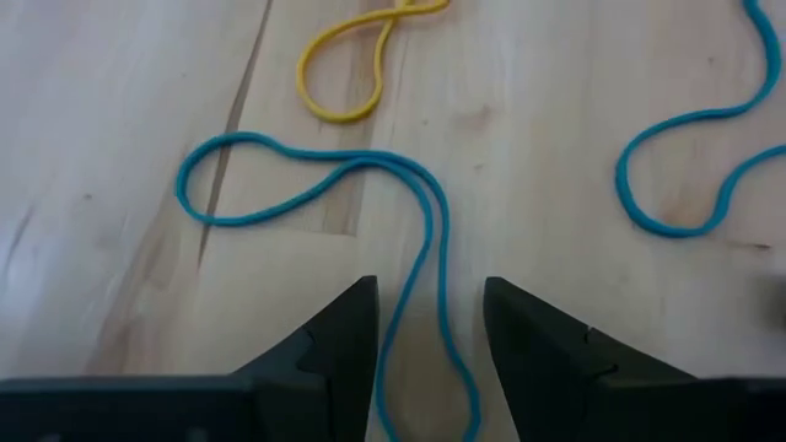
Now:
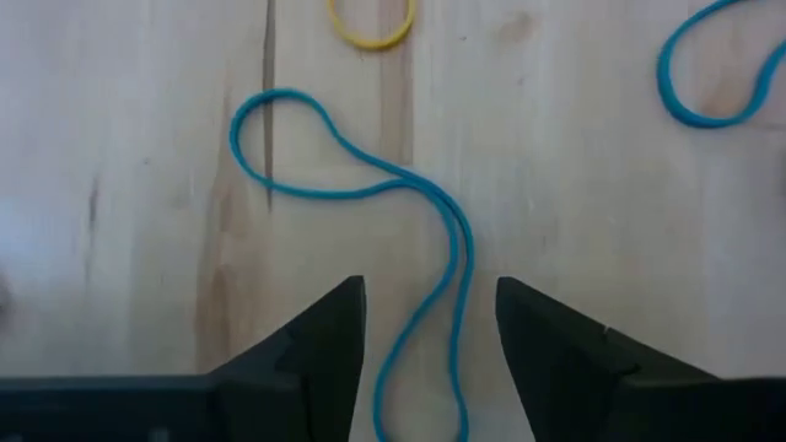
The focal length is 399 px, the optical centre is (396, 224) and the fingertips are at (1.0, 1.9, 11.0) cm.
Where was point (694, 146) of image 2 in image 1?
[655, 253]
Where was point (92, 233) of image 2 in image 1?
[9, 261]
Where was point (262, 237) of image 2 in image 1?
[184, 286]
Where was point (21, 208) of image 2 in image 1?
out of view
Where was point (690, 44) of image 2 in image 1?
[648, 156]
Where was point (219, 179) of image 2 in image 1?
[153, 227]
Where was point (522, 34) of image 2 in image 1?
[483, 125]
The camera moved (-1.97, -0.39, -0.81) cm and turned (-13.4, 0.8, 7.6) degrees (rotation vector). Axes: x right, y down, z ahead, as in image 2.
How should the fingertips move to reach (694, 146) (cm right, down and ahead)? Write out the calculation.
Same point in image 1: (655, 253)
Lens distortion: small
Corrected for the turn = (655, 253) rotated by (13.4, -0.8, -7.6) degrees = (648, 125)
Shift in x = 648 - 694 = -46 px
Pixels from centre = 648 - 396 = 252 px
Depth = (focal length · move right - pixels from centre · move ahead) / shift = (399 · (-1.97) - 252 · (-0.81)) / (-46) = (-786.03 - (-204.12)) / (-46) = -581.91 / (-46) = 12.7 cm
Right of the camera = (x - centre x) · depth / focal length = (694 - 396) · 12.7 / 399 = 9.5 cm
Down from the camera = (y - centre y) · depth / focal length = (146 - 224) · 12.7 / 399 = -2.5 cm
From the fingertips = (right, down, depth) - fingertips = (9.5, -2.5, 12.7) - (1.0, 1.9, 11.0) = (8.5, -4.4, 1.7) cm
Is that point where the fingertips would close? no
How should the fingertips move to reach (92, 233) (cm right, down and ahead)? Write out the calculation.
Same point in image 1: (9, 261)
Lens distortion: small
Corrected for the turn = (9, 261) rotated by (13.4, -0.8, -7.6) degrees = (4, 219)
Shift in x = 4 - 92 = -88 px
Pixels from centre = 4 - 396 = -392 px
Depth = (focal length · move right - pixels from centre · move ahead) / shift = (399 · (-1.97) - (-392) · (-0.81)) / (-88) = (-786.03 - 317.52) / (-88) = -1103.55 / (-88) = 12.5 cm
Right of the camera = (x - centre x) · depth / focal length = (92 - 396) · 12.5 / 399 = -9.5 cm
Down from the camera = (y - centre y) · depth / focal length = (233 - 224) · 12.5 / 399 = 0.3 cm
From the fingertips = (right, down, depth) - fingertips = (-9.5, 0.3, 12.5) - (1.0, 1.9, 11.0) = (-10.5, -1.6, 1.5) cm
Is that point where the fingertips would close? no
